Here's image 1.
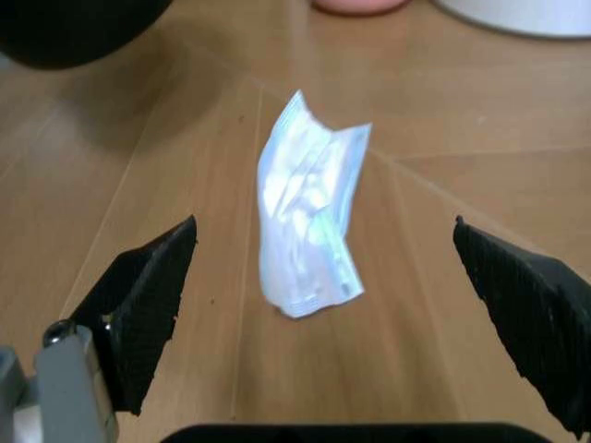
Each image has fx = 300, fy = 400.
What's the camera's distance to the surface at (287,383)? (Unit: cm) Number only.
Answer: 20.3
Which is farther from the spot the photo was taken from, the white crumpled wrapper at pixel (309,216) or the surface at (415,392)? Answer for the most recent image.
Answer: white crumpled wrapper at pixel (309,216)
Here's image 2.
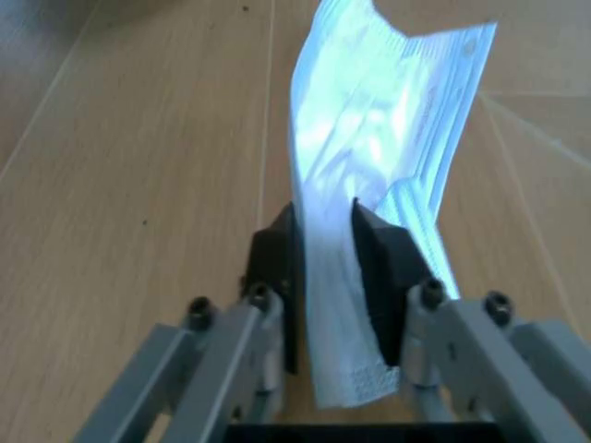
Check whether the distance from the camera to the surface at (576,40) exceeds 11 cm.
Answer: yes
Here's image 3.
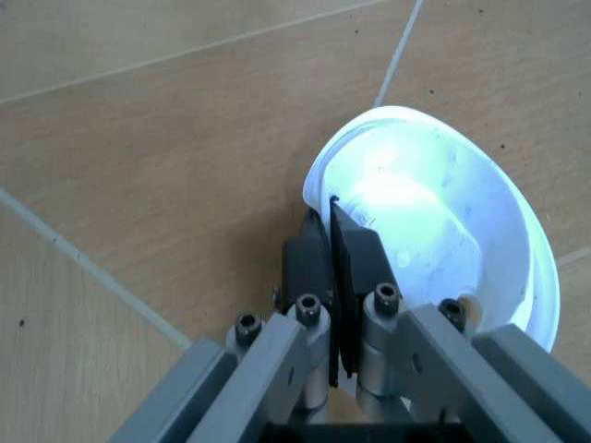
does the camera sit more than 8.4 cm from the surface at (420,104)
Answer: yes
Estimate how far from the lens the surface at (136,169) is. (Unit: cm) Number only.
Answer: 14.5
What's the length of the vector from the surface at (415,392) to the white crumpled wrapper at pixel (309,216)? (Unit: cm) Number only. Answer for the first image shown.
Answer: 11.7
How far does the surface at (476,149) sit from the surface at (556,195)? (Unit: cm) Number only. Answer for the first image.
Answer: 7.6
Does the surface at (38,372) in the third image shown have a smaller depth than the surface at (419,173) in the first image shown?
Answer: yes
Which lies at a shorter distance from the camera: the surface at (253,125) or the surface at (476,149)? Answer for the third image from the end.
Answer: surface at (476,149)
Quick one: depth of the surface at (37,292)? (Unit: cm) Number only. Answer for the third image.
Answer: 12.8
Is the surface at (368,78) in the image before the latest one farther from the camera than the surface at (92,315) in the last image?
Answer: yes
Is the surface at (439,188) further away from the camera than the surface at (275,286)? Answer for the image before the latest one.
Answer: yes
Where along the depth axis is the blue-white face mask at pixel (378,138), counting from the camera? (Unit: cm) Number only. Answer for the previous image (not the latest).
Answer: 15.3
